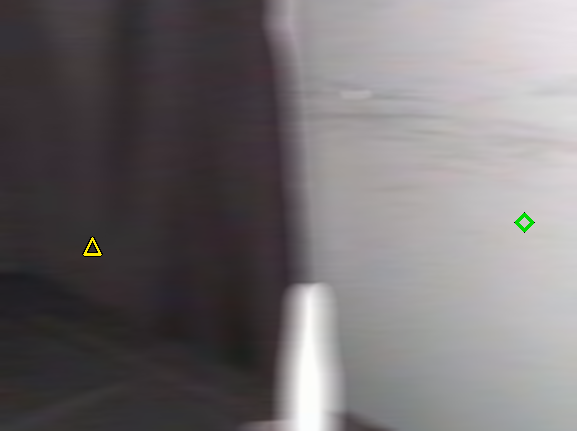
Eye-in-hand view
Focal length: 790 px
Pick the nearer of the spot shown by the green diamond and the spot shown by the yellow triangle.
Pretty sure it's the spot shown by the green diamond.
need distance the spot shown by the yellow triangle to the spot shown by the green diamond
Around 476 mm, point to point.
